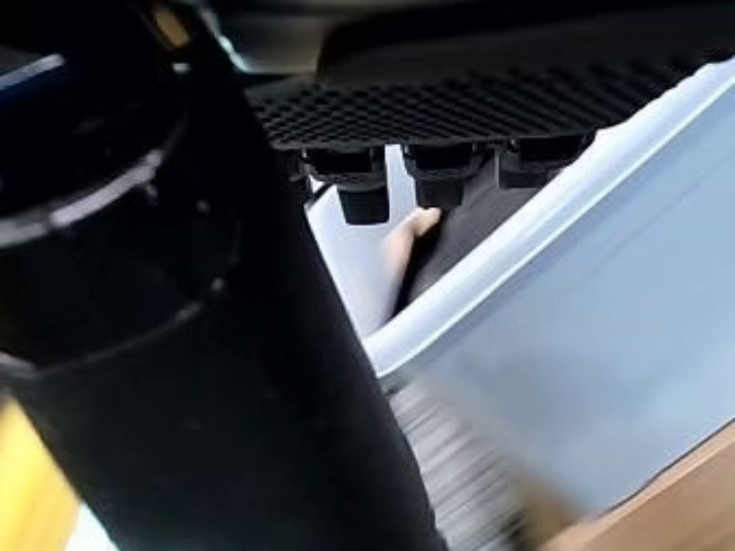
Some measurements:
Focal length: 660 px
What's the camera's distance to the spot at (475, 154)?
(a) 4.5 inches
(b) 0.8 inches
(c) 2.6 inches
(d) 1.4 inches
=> (a)
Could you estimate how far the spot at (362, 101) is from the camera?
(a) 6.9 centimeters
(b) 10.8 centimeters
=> (a)
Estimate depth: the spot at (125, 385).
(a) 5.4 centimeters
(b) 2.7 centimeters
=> (a)
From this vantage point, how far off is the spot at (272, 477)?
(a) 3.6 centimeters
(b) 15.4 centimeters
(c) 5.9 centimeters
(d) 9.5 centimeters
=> (c)
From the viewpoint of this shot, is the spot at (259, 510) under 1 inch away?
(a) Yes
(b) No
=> (b)
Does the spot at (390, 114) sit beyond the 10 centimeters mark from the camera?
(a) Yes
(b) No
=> (b)
